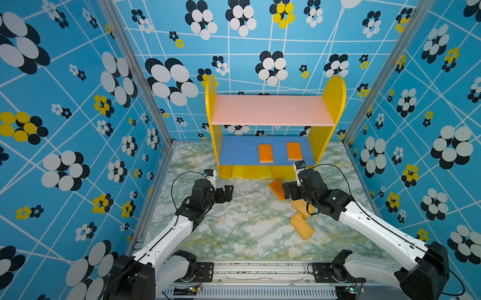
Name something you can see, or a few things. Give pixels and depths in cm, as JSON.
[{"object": "yellow sponge", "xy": [238, 171], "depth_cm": 105.4}]
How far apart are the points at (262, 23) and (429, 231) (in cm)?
105.4
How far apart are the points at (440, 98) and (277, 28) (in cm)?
66.6
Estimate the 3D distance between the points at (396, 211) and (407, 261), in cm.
55.1
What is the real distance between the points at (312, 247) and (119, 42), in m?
1.211
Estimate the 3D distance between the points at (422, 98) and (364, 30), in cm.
36.8
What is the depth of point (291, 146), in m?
0.995
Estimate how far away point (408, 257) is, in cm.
40.8
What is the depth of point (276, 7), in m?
0.729
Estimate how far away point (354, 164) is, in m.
1.161
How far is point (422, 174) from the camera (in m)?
0.730
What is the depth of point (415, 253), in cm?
40.8
